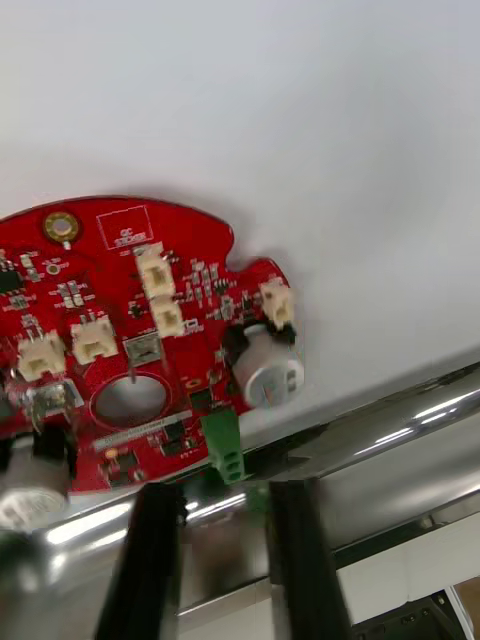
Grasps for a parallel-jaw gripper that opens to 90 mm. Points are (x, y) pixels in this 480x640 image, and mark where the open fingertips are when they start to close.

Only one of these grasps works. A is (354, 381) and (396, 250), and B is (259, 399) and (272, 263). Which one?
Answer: B

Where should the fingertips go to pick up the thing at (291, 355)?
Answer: [[180, 353], [328, 324]]

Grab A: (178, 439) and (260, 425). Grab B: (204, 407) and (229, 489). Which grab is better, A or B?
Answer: A

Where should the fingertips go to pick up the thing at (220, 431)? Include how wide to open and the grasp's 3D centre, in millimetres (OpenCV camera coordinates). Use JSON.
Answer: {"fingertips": [[166, 450], [271, 428]], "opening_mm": 32, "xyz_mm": [-3, 38, 117]}

